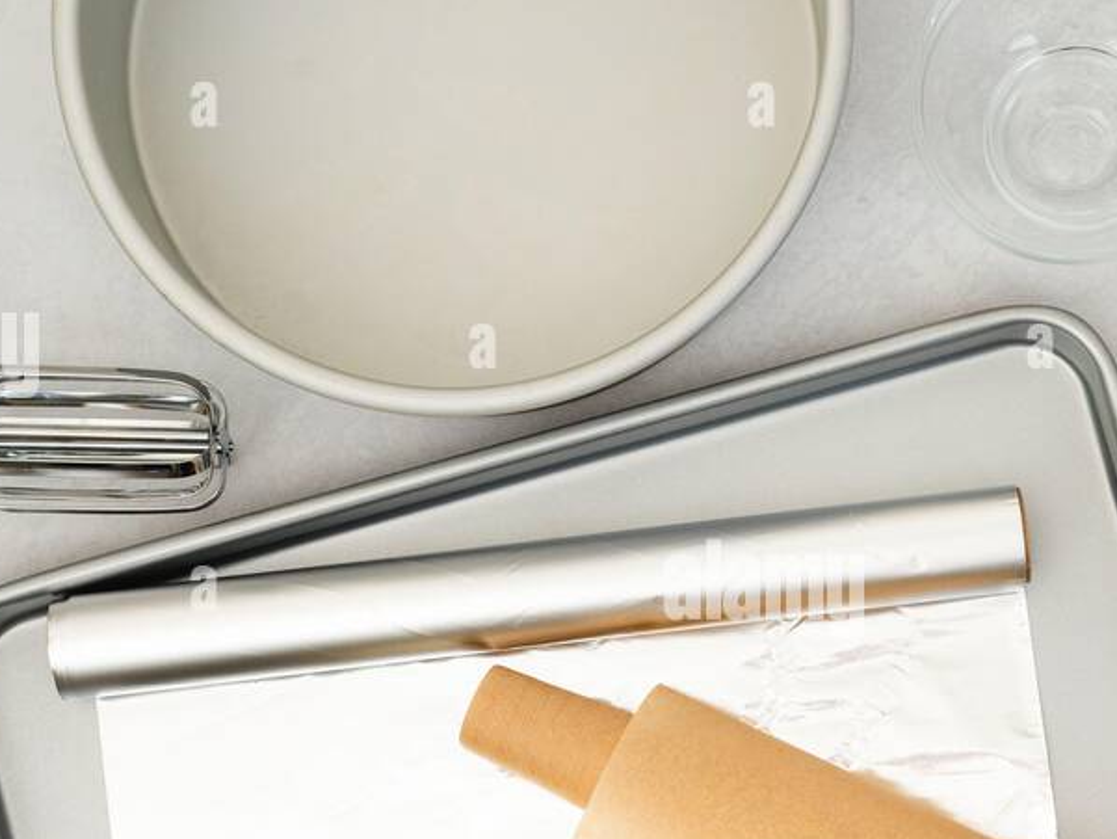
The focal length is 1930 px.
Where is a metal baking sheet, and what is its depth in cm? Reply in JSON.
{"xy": [617, 482], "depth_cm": 61.2}
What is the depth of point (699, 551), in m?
0.59
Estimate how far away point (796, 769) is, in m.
0.58
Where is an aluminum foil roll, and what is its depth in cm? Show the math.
Location: (543, 596)
Endpoints: (56, 648), (1021, 538)
Apparent size = √((1021 - 56)² + (648 - 538)²) = 971 px
Real size ≈ 29.8 cm
Depth = focal length × real size / apparent size = 1930 × 29.8 / 971 = 59.2 cm
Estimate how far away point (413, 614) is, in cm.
59.3
